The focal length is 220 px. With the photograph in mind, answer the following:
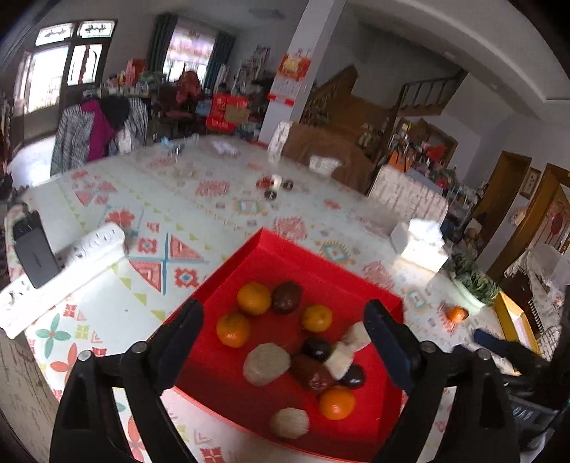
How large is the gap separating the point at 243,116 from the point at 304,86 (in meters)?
0.849

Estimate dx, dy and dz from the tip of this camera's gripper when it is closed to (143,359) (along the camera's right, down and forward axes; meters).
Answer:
(-0.051, 0.009, -0.072)

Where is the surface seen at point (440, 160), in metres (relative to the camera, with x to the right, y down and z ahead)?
(2.308, -1.177, 2.473)

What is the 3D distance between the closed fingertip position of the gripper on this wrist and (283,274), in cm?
16.6

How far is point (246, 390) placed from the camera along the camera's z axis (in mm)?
161

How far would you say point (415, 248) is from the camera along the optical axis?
0.432m

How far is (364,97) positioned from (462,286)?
471.5 centimetres

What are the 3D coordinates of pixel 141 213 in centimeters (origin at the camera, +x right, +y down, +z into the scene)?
(-23.2, -4.3, 30.2)

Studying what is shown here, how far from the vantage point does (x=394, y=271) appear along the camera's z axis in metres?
0.403

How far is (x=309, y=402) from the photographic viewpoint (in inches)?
6.51

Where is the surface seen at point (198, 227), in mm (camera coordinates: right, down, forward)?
(-134, -20, 324)

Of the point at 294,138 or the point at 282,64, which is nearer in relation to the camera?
the point at 294,138

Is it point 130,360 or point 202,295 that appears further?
point 202,295

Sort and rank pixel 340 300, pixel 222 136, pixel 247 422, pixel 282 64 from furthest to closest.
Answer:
pixel 282 64
pixel 222 136
pixel 340 300
pixel 247 422

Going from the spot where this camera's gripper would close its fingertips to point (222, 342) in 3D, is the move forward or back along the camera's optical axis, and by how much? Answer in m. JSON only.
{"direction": "forward", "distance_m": 0.048}

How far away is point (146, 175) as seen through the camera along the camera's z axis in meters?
0.400

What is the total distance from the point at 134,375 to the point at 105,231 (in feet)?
0.816

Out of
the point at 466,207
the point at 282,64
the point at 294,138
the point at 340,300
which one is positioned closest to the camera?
the point at 340,300

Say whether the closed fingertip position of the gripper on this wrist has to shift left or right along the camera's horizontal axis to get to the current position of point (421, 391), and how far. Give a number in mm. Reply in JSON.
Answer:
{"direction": "right", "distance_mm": 42}

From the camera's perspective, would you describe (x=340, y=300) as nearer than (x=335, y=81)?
Yes

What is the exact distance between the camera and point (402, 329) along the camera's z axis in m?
0.078

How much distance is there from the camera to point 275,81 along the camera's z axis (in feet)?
7.057

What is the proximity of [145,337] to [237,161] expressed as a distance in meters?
0.558

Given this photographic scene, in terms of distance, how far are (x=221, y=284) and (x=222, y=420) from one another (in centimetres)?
15.7

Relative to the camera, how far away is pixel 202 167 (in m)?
0.509

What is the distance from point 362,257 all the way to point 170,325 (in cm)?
38.0

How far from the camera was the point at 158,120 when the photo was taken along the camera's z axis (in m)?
2.470
